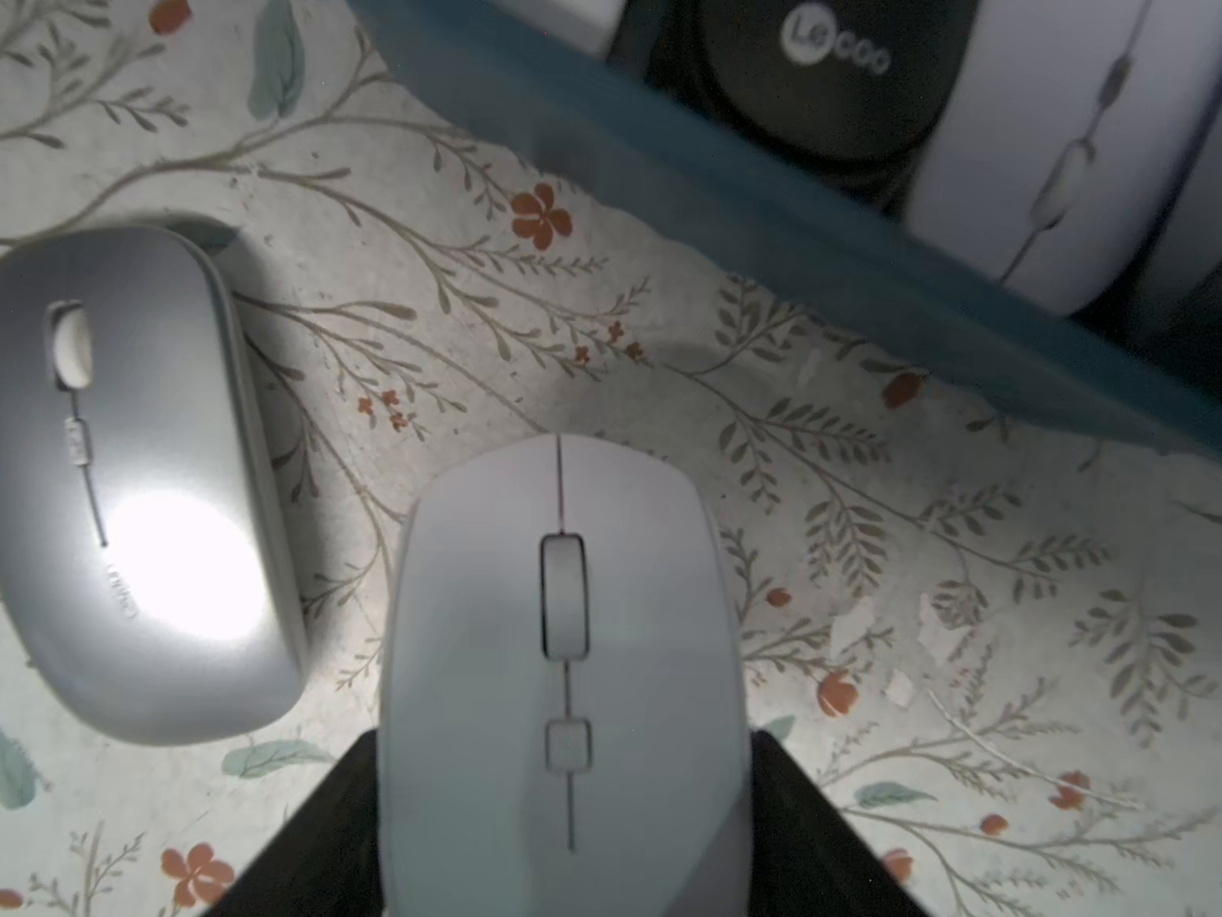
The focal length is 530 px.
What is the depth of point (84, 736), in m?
0.14
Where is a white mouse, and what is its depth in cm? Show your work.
Position in the image: (566, 763)
Endpoints: (381, 686), (742, 686)
Size in the image = 742 - 381 = 361 px
Actual size ≈ 5.5 cm
Depth = focal length × actual size / size in the image = 530 × 5.5 / 361 = 8.1 cm
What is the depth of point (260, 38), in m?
0.12
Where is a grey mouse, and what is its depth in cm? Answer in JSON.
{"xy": [129, 519], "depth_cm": 10.5}
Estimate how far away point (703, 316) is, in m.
0.13
